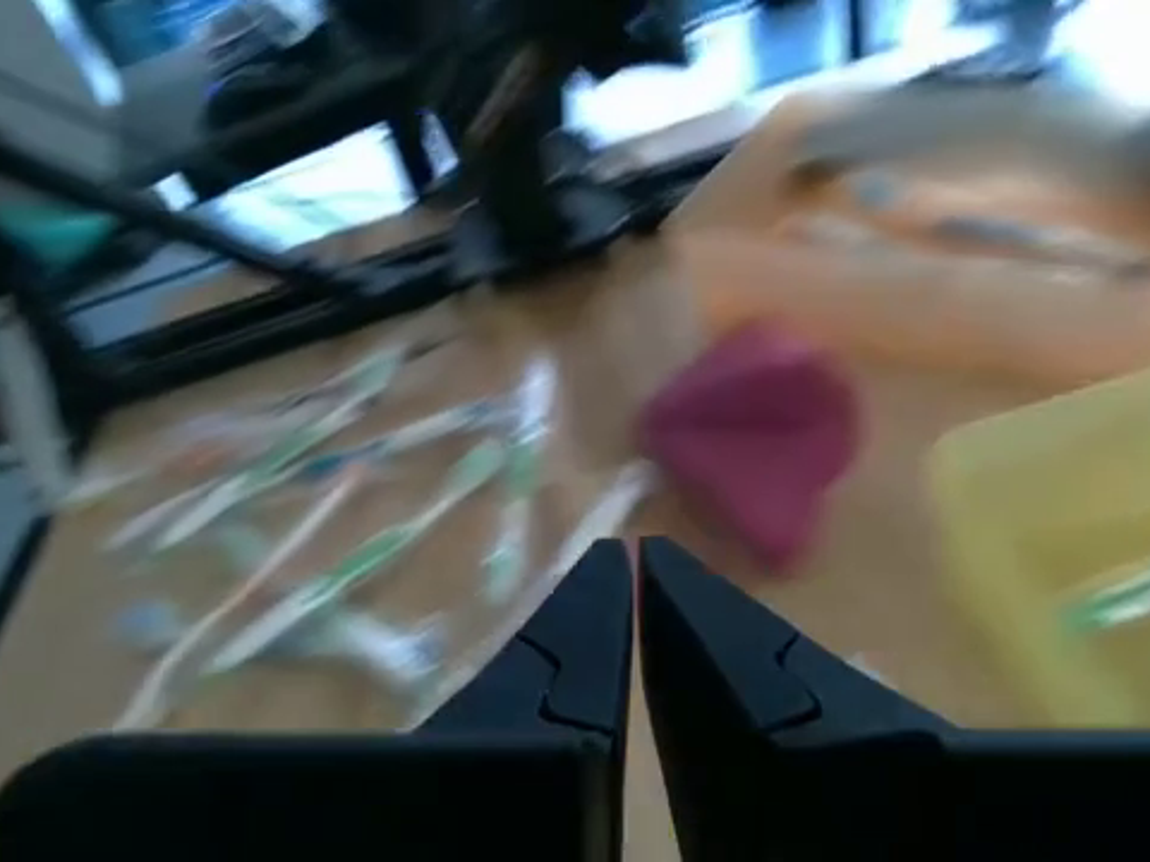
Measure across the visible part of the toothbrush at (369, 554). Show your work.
Real span ~ 18.0 cm
Edge pixels: (220, 672), (503, 450)
Apparent span = sqrt((503 - 220)**2 + (672 - 450)**2) = 360 px
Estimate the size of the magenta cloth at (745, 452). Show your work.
Real span ~ 9.5 cm
Edge pixels: (701, 506), (824, 359)
Apparent span = sqrt((824 - 701)**2 + (506 - 359)**2) = 192 px
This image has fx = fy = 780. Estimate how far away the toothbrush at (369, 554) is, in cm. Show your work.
Distance = focal length * real span / apparent span = 780 * 18.0 / 360 = 39.0 cm
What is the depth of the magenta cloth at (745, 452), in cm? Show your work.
Distance = focal length * real span / apparent span = 780 * 9.5 / 192 = 38.6 cm
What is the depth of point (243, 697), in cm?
36.2
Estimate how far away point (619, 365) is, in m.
0.471
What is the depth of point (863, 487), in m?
0.358
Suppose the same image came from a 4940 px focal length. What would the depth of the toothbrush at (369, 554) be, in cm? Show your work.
Distance = focal length * real span / apparent span = 4940 * 18.0 / 360 = 247.0 cm
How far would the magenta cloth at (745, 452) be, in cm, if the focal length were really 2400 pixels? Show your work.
Distance = focal length * real span / apparent span = 2400 * 9.5 / 192 = 118.8 cm
